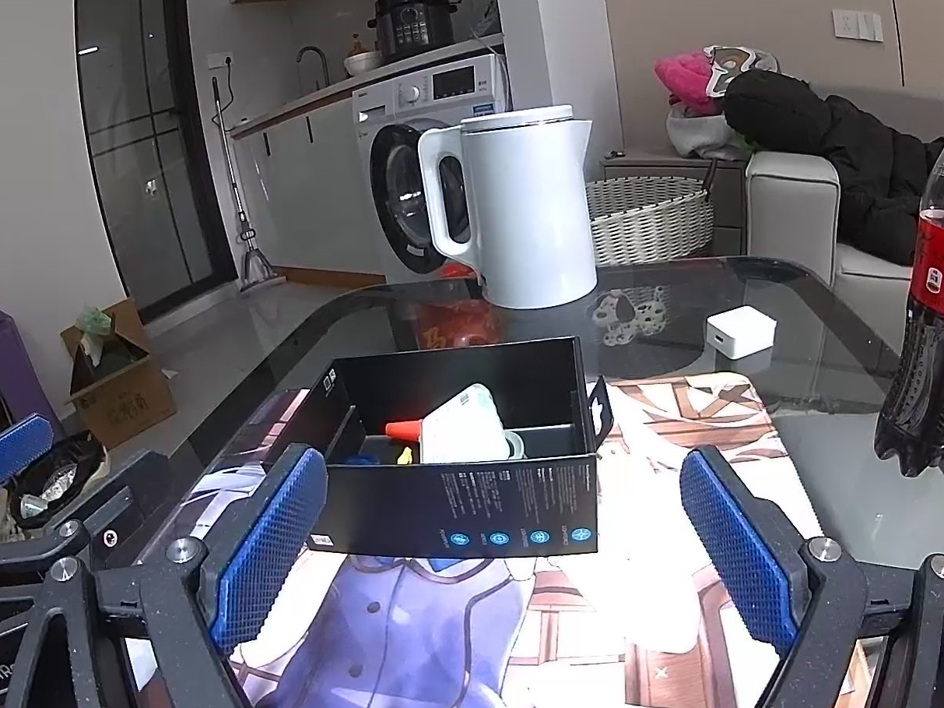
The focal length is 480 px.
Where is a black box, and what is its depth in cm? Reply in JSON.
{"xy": [535, 505], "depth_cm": 22.2}
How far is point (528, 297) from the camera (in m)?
0.56
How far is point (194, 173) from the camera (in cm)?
209.9
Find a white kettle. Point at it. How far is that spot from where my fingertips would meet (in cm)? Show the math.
Where the fingertips would meet: at (507, 454), depth ~ 12.9 cm
White kettle: at (531, 244), depth ~ 53.2 cm
Ahead = object depth - fingertip depth = 53.2 - 12.9 = 40.3 cm
Right of the fingertips ~ 2.9 cm
Down from the fingertips ~ -12.4 cm
Distance = sqrt(ahead**2 + right**2 + down**2) = sqrt(40.3**2 + 2.9**2 + (-12.4)**2) = 42.3 cm
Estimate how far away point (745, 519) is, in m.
0.08
